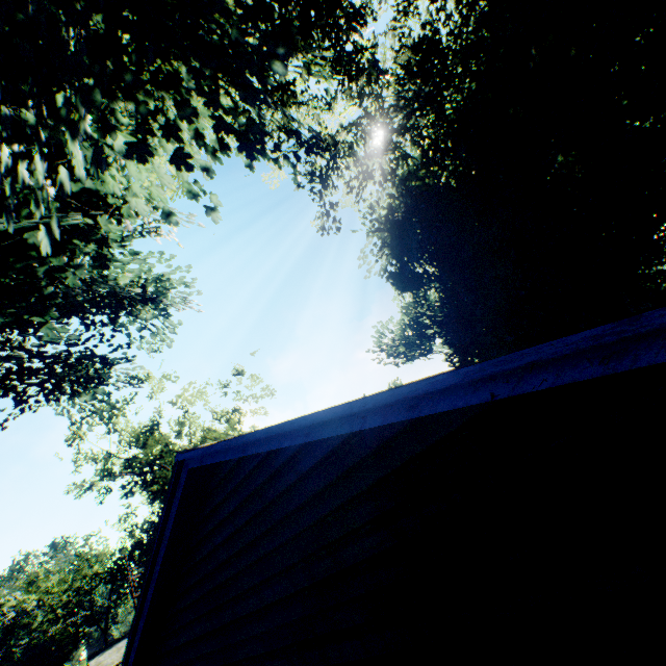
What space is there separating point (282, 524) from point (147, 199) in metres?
20.4

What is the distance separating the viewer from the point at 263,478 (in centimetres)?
404

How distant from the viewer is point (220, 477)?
4.78m

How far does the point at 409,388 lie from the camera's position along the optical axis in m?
1.96

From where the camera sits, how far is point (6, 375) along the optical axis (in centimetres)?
1711

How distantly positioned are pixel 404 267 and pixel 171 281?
1640 cm

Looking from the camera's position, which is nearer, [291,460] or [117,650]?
[291,460]

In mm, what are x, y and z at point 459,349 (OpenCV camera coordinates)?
(8982, 1146, 23656)

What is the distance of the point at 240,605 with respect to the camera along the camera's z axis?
4.45 meters

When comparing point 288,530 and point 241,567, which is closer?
point 288,530

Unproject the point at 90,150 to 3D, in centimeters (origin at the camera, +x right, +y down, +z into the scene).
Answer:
(-407, -306, 558)

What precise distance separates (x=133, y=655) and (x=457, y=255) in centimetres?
1626

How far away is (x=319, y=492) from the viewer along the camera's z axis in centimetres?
337

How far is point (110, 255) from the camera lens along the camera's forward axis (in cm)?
1608

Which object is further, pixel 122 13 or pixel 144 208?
pixel 144 208

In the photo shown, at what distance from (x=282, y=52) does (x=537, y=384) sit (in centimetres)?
668

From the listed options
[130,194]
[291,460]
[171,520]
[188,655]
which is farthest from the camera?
[130,194]

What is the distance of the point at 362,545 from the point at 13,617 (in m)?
90.7

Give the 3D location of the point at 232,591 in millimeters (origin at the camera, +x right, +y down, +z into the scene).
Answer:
(-1384, 3564, 4590)

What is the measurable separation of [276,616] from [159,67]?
885cm

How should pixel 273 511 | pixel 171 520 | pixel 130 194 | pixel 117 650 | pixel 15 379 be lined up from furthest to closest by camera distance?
pixel 117 650
pixel 15 379
pixel 130 194
pixel 171 520
pixel 273 511

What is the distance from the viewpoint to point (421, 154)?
1684 cm

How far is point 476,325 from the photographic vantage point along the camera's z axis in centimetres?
1550
